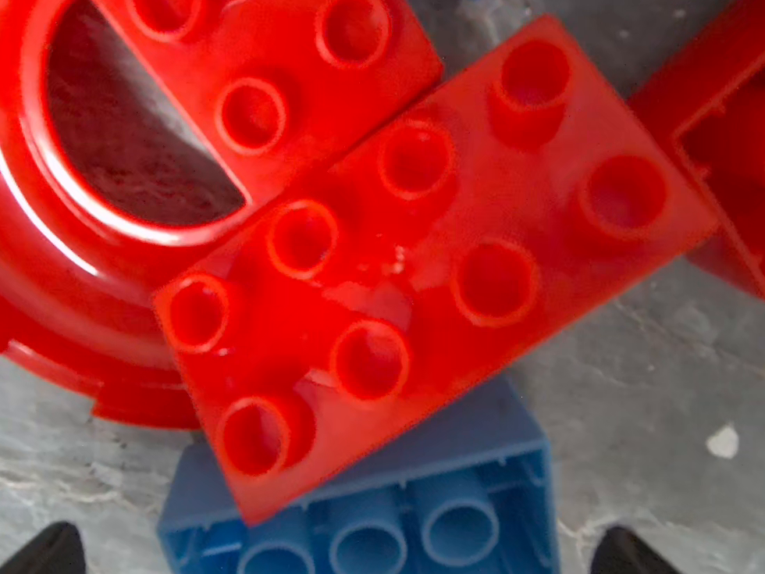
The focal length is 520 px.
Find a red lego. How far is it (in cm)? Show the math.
Pixel: (512, 201)
Edge pixels: (194, 402), (636, 120)
Span in pixels = √((636 − 194)² + (402 − 120)²) = 524 px
True span ≈ 6.1 cm
Depth = focal length × true span ÷ span in pixels = 520 × 6.1 ÷ 524 = 6.1 cm
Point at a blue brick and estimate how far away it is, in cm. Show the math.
Pixel: (387, 527)
Edge pixels: (169, 565), (549, 480)
Span in pixels = √((549 − 169)² + (565 − 480)²) = 389 px
True span ≈ 6.3 cm
Depth = focal length × true span ÷ span in pixels = 520 × 6.3 ÷ 389 = 8.4 cm
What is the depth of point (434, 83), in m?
0.07
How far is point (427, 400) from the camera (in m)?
0.06
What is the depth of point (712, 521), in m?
0.12
